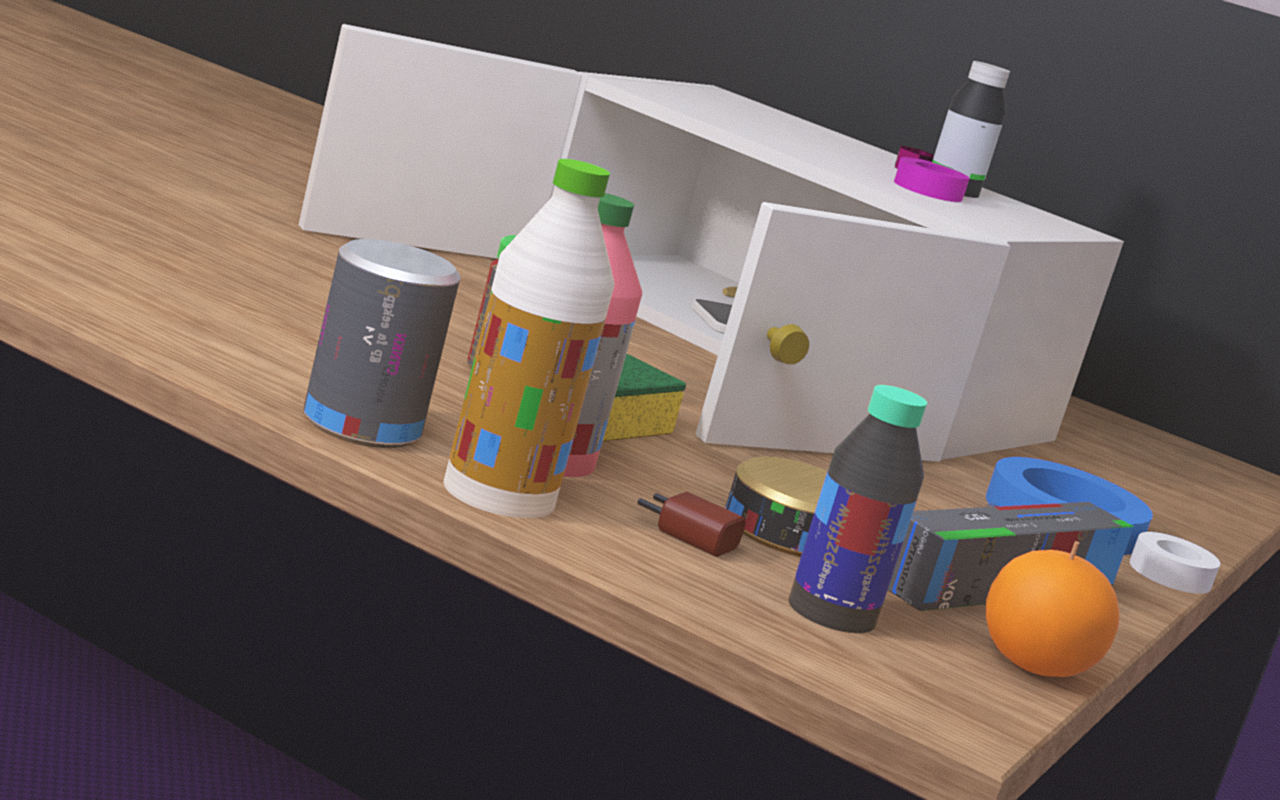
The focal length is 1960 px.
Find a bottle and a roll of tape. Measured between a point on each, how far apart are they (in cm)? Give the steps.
Bottle: at (974, 125), depth ~ 155.1 cm
Roll of tape: at (931, 179), depth ~ 151.3 cm
Offset in the image plane ~ 6.1 cm
Depth offset = 155.1 - 151.3 = 3.8 cm
Straight-line distance = sqrt(offset in the image plane**2 + depth offset**2) = sqrt(6.1**2 + 3.8**2) = 7.2 cm
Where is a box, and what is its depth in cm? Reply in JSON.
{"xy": [989, 540], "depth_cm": 117.0}
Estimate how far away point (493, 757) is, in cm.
214.8
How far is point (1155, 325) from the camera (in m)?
1.732
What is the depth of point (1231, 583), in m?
1.415
